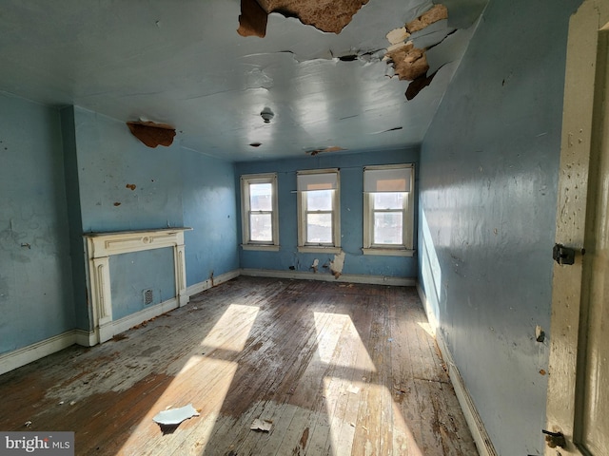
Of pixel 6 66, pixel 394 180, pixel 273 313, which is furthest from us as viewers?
pixel 394 180

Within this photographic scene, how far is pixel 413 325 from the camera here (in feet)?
9.87

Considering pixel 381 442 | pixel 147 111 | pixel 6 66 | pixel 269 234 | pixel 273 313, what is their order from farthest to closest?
pixel 269 234 > pixel 273 313 > pixel 147 111 > pixel 6 66 > pixel 381 442

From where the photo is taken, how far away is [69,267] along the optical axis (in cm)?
263

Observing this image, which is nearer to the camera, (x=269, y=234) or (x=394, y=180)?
(x=394, y=180)

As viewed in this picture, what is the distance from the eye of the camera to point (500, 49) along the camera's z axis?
1.17 metres

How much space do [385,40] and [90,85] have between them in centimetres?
232

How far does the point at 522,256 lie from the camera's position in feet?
3.27

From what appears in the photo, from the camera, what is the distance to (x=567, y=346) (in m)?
0.59

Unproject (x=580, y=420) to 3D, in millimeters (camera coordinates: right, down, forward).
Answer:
(604, 421, 551)

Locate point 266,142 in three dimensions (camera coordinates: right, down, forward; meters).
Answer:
(-0.58, -1.31, 3.88)

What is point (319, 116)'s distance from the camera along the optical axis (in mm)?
2814

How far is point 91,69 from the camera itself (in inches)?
73.2

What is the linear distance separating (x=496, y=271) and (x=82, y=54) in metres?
2.81

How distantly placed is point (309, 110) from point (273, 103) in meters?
0.41

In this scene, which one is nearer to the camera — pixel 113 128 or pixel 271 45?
pixel 271 45

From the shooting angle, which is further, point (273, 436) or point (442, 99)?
point (442, 99)

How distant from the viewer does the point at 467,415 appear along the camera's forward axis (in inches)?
63.2

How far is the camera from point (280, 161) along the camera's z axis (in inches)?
200

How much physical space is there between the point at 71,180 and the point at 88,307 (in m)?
1.31

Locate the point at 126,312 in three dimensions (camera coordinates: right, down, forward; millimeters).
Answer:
(-2093, 988, 2961)

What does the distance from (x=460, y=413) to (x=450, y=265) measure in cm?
102

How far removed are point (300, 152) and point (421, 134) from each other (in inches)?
77.7
